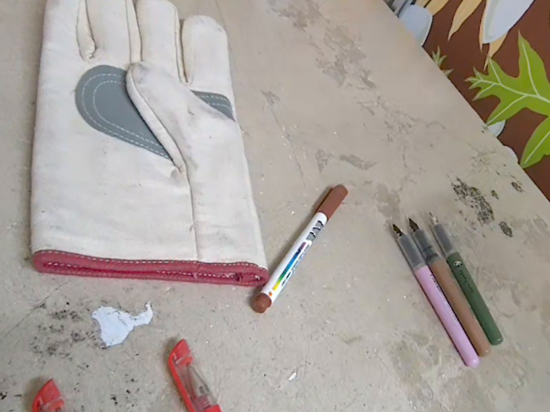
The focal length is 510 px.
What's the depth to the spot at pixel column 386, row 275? 0.382 m.
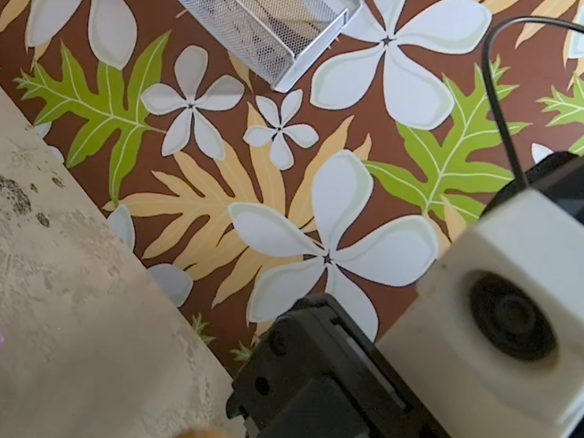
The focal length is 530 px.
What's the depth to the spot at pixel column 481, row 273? 0.117 m.
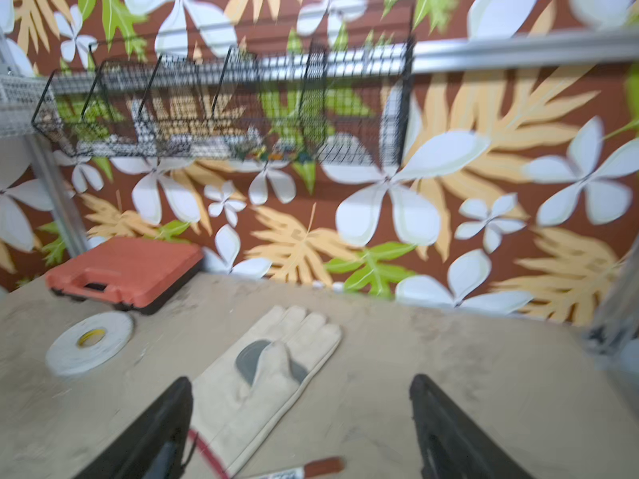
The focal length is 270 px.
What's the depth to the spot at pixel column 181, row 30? 0.437 m.
